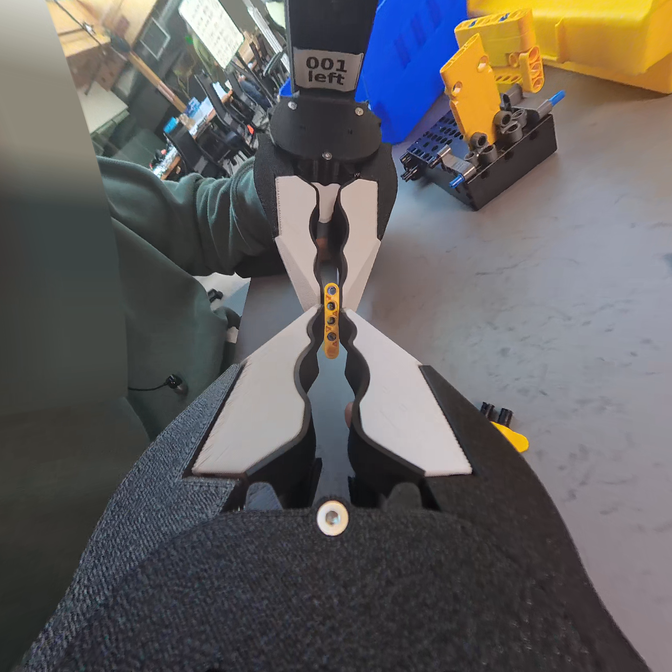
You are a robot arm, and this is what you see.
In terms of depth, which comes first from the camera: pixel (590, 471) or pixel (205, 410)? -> pixel (205, 410)
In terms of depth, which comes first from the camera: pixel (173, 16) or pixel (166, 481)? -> pixel (166, 481)
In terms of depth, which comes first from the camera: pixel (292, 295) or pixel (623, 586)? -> pixel (623, 586)
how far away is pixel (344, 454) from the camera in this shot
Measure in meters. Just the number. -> 0.172
